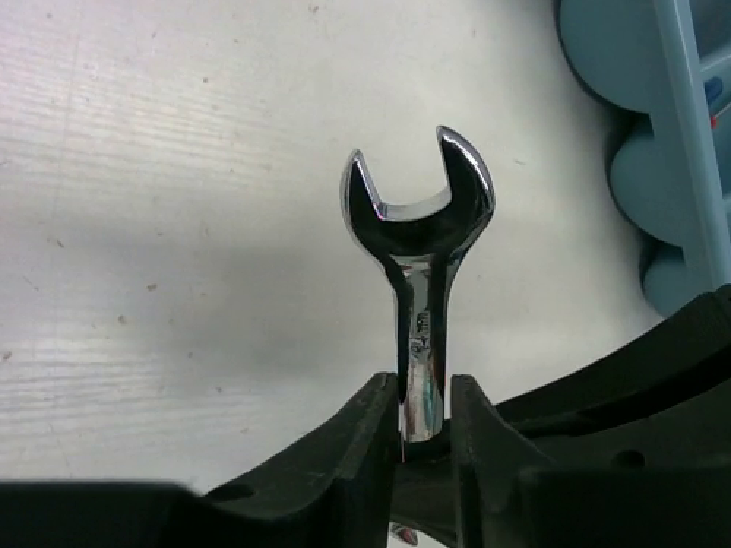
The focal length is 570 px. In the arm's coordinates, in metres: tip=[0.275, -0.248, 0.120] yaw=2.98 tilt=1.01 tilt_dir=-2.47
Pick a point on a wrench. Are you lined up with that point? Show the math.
Wrench: at (420, 241)
Where the gripper would land if lowered vertically: (418, 384)
Gap right in the image ≈ -0.011 m
Gap up in the image ≈ 0.038 m
Image right, in the arm's axes = (cos(yaw), sin(yaw)) = (cos(2.98), sin(2.98)) = (-0.987, 0.161)
Image up, in the arm's axes = (-sin(yaw), cos(yaw)) = (-0.161, -0.987)
Move = gap right × image right + gap up × image up = -0.011 × (-0.987, 0.161) + 0.038 × (-0.161, -0.987) = (0.005, -0.039) m
Goal = tip + move = (0.275, -0.248) + (0.005, -0.039) = (0.280, -0.287) m
Length of the move = √(0.005² + (-0.039)²) = 0.039 m
Lined up (within 0.02 m)? 0.039 ≥ 0.02, so no
